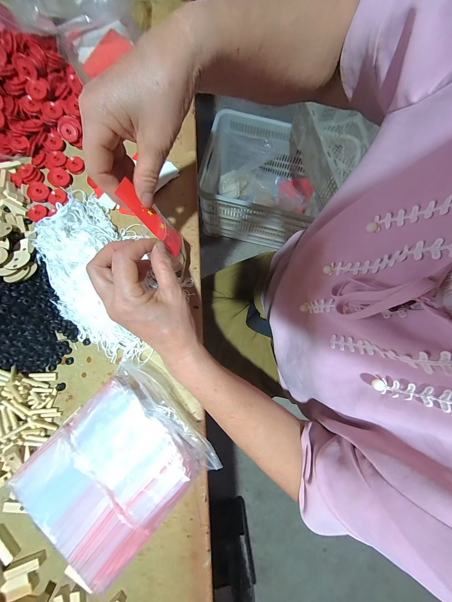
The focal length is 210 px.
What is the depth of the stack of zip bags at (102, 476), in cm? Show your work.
Edges: (182, 404), (50, 541)
True size ≈ 23.6 cm
Size in pixels = √((182 - 50)² + (541 - 404)²) = 190 px
Distance = focal length · true size / size in pixels = 210 · 23.6 / 190 = 26.1 cm
